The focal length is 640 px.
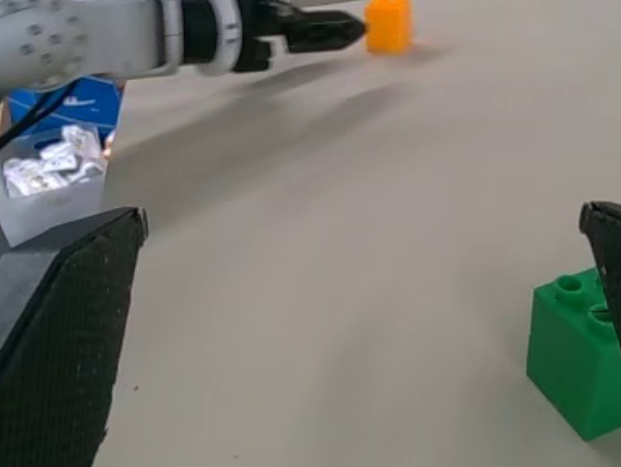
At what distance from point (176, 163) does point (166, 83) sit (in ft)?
0.46

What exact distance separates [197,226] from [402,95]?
0.628 ft

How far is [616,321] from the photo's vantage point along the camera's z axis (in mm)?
95

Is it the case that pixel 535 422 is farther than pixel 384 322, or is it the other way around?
pixel 384 322

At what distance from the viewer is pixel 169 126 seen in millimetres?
438

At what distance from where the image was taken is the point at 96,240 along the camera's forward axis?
8.4 cm

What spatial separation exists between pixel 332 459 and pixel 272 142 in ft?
0.77

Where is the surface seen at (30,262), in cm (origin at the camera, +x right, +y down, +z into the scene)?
(-3.3, 0.3, 7.6)

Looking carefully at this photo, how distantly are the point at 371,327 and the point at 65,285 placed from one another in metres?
0.19

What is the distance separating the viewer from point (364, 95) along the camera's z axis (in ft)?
1.48

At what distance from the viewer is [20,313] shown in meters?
0.07

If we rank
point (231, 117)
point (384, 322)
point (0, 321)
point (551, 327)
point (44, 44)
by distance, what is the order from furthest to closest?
point (231, 117)
point (44, 44)
point (384, 322)
point (551, 327)
point (0, 321)

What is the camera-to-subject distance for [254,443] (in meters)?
0.21

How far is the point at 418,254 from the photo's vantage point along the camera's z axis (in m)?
0.29

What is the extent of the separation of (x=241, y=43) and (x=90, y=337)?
0.38 metres

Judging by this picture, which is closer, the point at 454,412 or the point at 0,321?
the point at 0,321

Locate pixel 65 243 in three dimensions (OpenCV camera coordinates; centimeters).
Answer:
(-3.0, 0.1, 8.0)

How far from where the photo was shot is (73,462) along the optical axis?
0.248 feet

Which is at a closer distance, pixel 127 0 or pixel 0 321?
pixel 0 321

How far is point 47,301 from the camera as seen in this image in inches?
2.79

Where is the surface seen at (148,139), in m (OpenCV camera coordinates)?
(-0.107, -0.063, 0.424)

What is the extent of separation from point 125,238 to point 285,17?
0.38m

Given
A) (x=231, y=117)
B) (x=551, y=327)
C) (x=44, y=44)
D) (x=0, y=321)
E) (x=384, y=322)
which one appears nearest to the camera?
(x=0, y=321)
